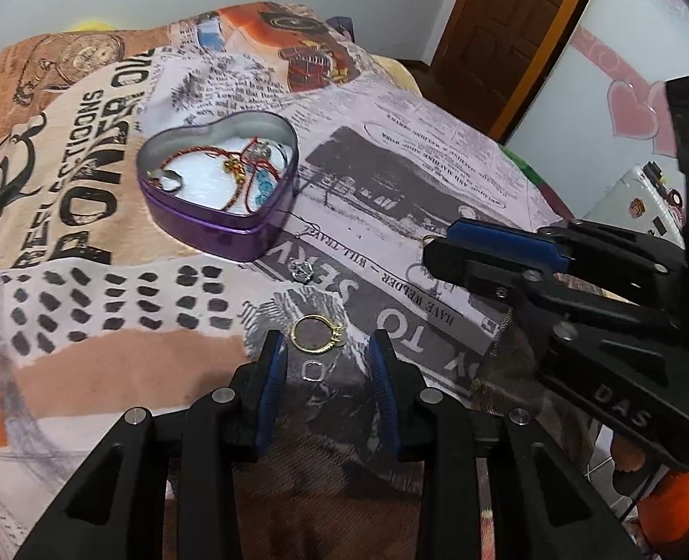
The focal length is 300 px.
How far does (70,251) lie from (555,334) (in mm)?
205

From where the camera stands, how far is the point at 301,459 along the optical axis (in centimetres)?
9.7

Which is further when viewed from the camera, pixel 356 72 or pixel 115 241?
pixel 356 72

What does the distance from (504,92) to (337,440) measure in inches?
76.97

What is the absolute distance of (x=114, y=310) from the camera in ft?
0.358

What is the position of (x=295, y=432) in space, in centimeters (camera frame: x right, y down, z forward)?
(-1.9, 6.0, 10.6)

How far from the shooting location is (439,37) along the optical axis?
1.493 meters

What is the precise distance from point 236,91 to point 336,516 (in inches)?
11.97

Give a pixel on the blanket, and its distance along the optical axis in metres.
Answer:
[84, 222], 0.122 metres

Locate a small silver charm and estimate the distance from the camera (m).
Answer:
(301, 270), 0.155 m

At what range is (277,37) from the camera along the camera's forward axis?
0.414 metres

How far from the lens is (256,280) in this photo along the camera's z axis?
0.148 meters

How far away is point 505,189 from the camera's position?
0.237m

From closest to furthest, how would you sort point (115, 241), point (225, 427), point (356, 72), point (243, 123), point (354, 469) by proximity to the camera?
point (225, 427)
point (354, 469)
point (115, 241)
point (243, 123)
point (356, 72)

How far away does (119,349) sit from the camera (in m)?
0.096

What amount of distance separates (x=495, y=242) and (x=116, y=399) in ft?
0.551

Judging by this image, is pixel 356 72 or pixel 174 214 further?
pixel 356 72

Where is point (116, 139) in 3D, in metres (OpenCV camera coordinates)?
(-0.158, -0.096, 0.147)

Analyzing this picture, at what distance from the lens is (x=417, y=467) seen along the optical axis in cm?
10.7
